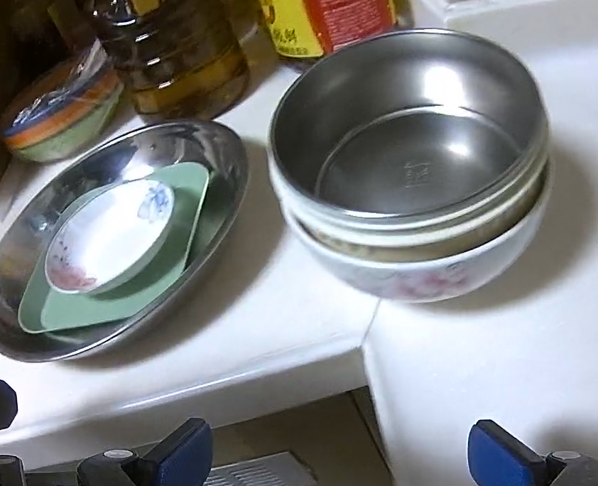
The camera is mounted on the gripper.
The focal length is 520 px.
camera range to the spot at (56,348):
28.5 cm
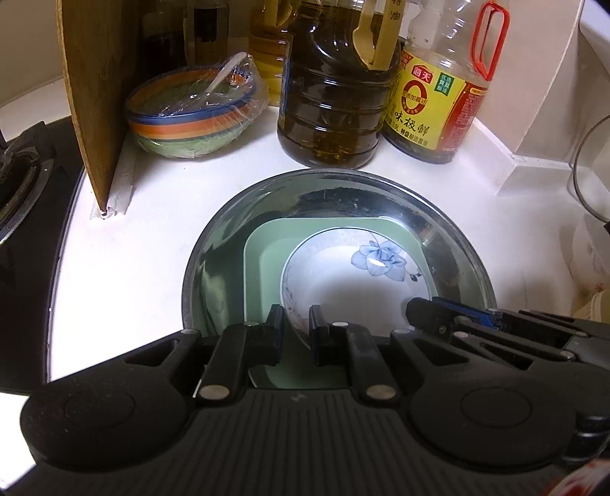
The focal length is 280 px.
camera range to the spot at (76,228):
20.6 cm
